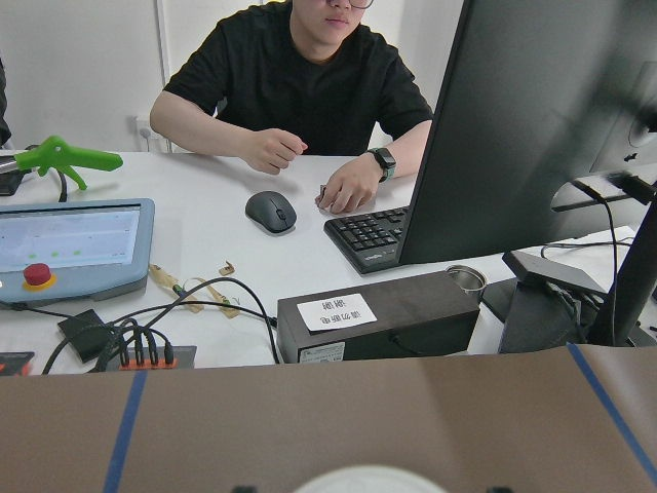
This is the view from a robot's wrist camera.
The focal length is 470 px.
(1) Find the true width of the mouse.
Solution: Roughly 0.090 metres.
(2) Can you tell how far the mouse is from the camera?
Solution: The depth is 0.793 metres.
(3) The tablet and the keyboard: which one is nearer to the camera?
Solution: The tablet is closest.
